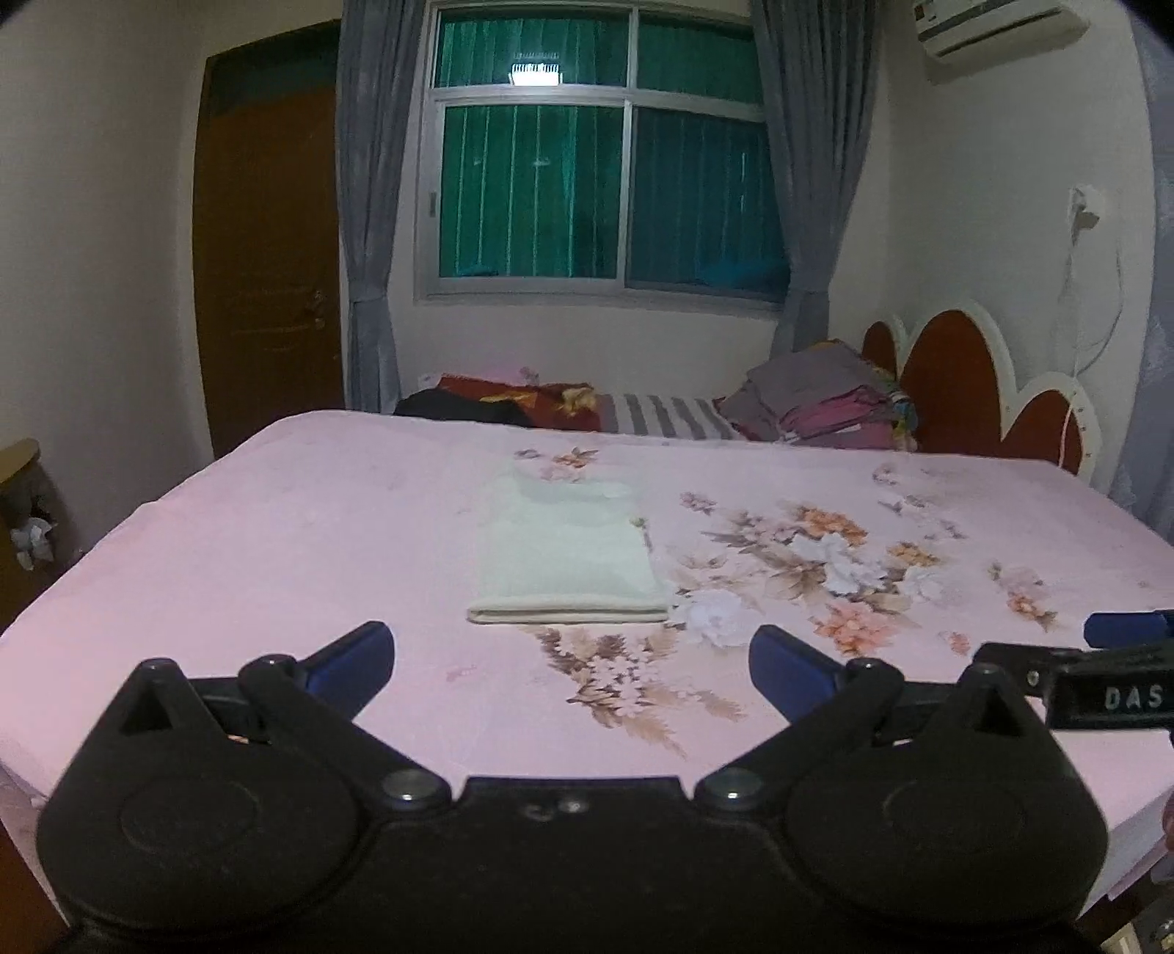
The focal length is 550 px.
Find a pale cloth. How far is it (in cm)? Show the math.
Pixel: (564, 555)
Opposite edges: (478, 547), (648, 553)
Size in the image = √((648 - 478)² + (553 - 547)²) = 170 px
Actual size ≈ 16.9 cm
Distance = focal length × actual size / size in the image = 550 × 16.9 / 170 = 54.7 cm
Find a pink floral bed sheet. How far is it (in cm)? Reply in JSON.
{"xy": [336, 521], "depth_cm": 58.3}
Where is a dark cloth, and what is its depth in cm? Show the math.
Pixel: (434, 405)
Opposite edges: (399, 401), (522, 411)
Size in the image = √((522 - 399)² + (411 - 401)²) = 123 px
Actual size ≈ 34.4 cm
Distance = focal length × actual size / size in the image = 550 × 34.4 / 123 = 153.8 cm
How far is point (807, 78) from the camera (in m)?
1.60
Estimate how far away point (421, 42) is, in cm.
159.2
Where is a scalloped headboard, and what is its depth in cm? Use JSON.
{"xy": [955, 369], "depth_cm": 145.9}
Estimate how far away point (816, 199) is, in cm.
183.0
